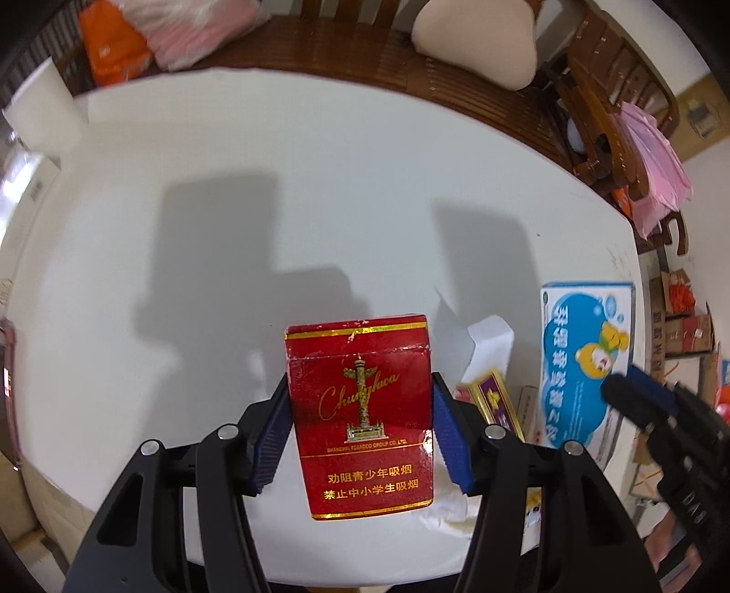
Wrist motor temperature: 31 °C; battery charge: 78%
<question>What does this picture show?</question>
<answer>A robotic gripper holds a red cigarette pack over a white table in a room with wooden furniture.</answer>
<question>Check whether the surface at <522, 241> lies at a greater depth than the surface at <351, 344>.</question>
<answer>yes</answer>
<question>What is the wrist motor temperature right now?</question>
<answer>The wrist motor temperature is 31 °C.</answer>
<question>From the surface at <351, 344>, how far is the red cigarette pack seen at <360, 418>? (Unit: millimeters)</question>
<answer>about 28mm</answer>
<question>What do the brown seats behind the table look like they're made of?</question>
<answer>Dark, polished wood</answer>
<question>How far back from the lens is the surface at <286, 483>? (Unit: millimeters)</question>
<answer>about 157mm</answer>
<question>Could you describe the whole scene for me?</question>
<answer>A black gripper is holding a red Chunghwa cigarette pack above a white tabletop, with a blue and white box and a few other small items off to the right. Behind the table are brown wooden seats with a pale cushion and some plastic bags, and cardboard boxes are stacked along the right side. Another black gripper reaches in from the right edge.</answer>
